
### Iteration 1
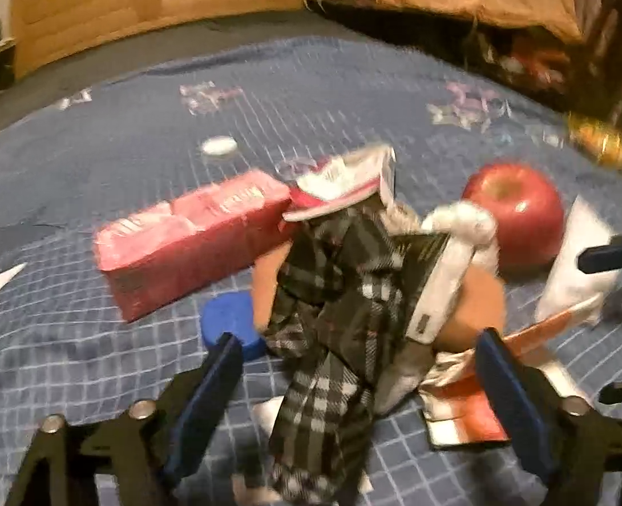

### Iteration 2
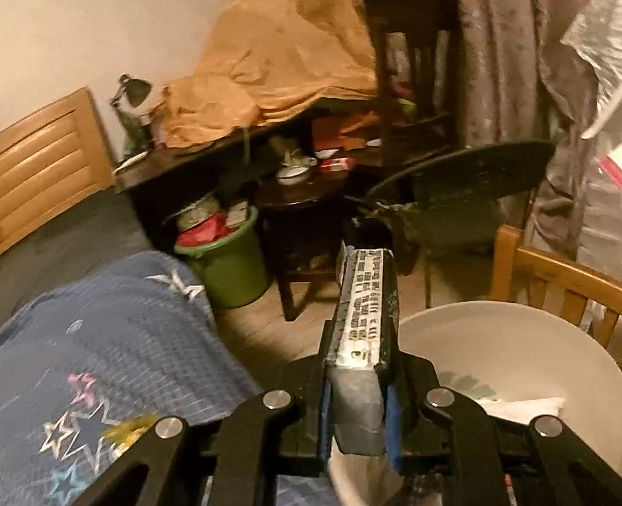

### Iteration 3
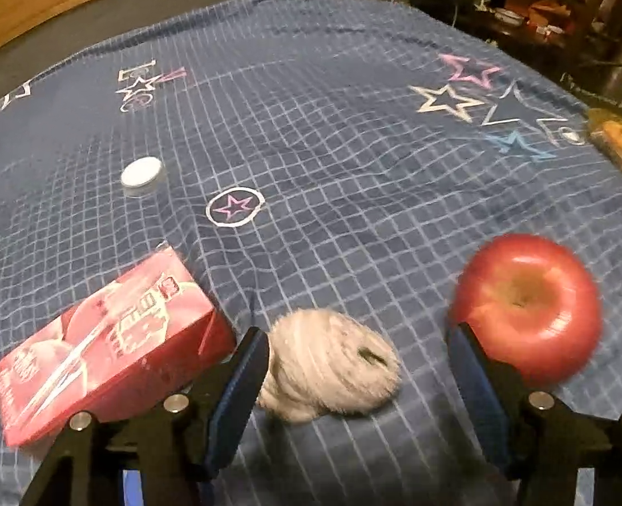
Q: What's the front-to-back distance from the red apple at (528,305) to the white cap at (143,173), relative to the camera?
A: By about 0.13 m.
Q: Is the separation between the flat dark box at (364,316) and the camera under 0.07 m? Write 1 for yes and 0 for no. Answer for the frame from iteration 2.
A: 0
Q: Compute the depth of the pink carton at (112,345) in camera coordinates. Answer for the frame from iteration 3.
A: The pink carton at (112,345) sits about 0.13 m away.
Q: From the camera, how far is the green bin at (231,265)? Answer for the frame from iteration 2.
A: It's roughly 1.21 m from the lens.
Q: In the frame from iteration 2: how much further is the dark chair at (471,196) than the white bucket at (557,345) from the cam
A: Estimated 0.43 m.
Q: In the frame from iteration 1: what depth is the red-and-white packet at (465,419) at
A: Around 0.13 m.
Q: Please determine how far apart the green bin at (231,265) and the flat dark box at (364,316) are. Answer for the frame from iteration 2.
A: Looks like 1.15 m.
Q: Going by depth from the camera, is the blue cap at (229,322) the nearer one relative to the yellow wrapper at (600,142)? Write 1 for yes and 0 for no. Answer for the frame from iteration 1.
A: 1
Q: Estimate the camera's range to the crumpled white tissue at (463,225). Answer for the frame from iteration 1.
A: Around 0.17 m.
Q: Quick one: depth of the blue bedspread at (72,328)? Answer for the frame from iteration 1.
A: I'd estimate 0.18 m.
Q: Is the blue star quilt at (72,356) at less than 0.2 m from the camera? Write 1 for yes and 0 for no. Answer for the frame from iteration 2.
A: 0
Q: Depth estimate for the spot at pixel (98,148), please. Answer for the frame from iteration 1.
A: The camera is 0.38 m from the spot at pixel (98,148).
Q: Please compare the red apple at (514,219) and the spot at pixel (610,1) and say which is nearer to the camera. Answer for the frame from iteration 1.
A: The closer one is the red apple at (514,219).
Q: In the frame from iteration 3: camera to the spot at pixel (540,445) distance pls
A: The camera is 0.05 m from the spot at pixel (540,445).
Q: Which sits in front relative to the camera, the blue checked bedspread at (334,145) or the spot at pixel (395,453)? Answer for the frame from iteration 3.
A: The spot at pixel (395,453) is nearer.
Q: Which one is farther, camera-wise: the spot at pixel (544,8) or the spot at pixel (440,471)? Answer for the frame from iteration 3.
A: The more distant is the spot at pixel (544,8).
